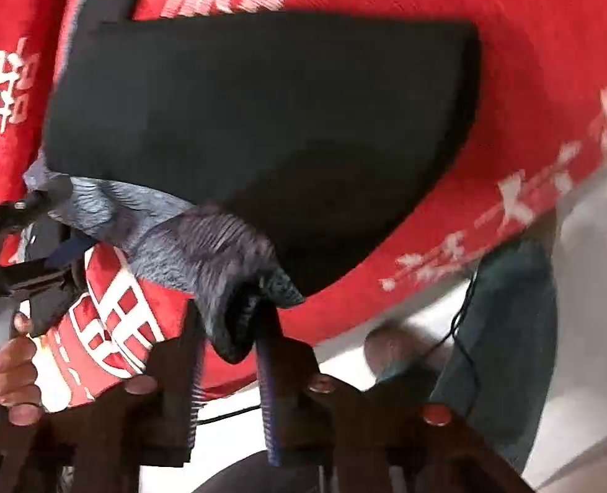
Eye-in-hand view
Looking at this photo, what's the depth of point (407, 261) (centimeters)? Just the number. 19.0
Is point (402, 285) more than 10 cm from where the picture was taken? Yep
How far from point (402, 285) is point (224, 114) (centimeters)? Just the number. 12.9
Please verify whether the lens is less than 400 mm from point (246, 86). Yep
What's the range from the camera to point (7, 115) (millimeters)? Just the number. 439
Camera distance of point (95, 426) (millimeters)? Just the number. 61
